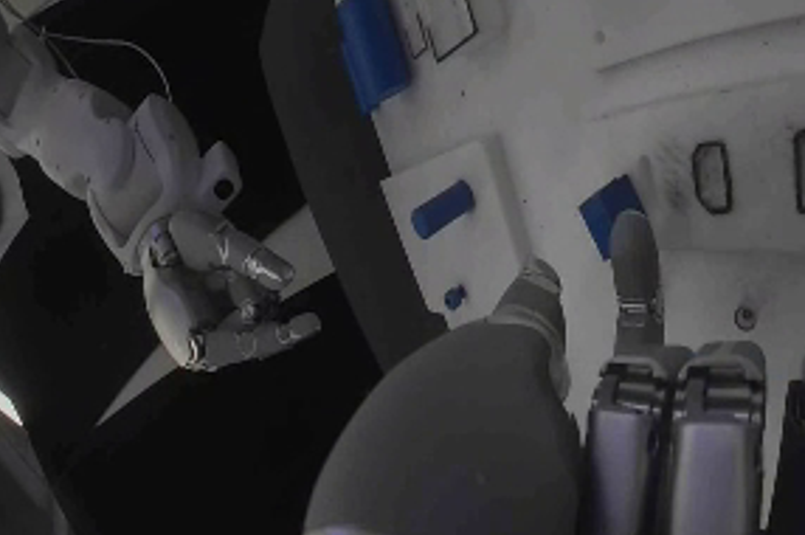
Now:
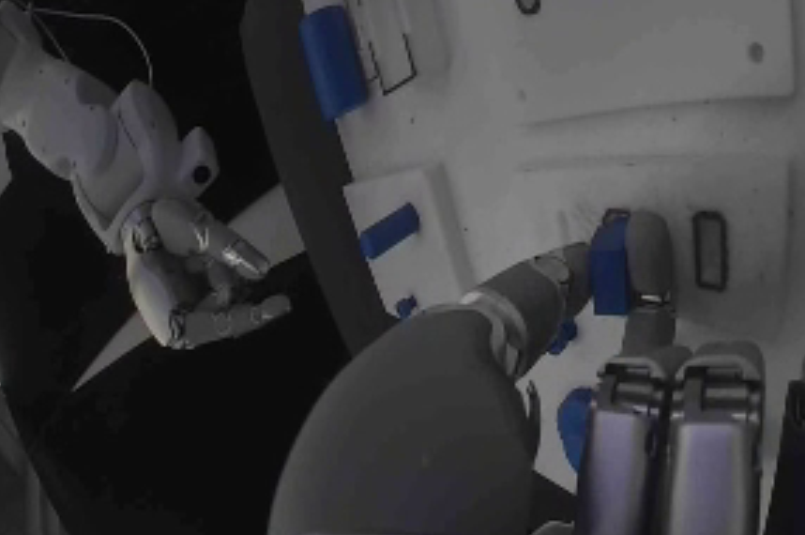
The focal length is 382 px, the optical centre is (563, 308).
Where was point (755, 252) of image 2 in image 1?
out of view
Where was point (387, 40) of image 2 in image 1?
[439, 7]
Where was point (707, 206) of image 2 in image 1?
out of view
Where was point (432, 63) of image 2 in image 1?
[492, 22]
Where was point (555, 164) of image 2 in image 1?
[637, 107]
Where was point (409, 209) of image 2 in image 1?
[462, 186]
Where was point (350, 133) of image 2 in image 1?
[388, 124]
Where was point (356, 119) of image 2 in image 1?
[395, 107]
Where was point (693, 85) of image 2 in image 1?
[789, 3]
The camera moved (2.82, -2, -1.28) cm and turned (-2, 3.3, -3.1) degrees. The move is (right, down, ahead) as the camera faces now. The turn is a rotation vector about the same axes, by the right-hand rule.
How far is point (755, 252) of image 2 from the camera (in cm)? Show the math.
Match in image 1: out of view, so can't triangulate
Depth by eye ~ 11.4 cm
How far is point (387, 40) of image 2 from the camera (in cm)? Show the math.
Match in image 1: (439, 7)
Lens distortion: too large to triangulate
Depth by eye ~ 16.9 cm
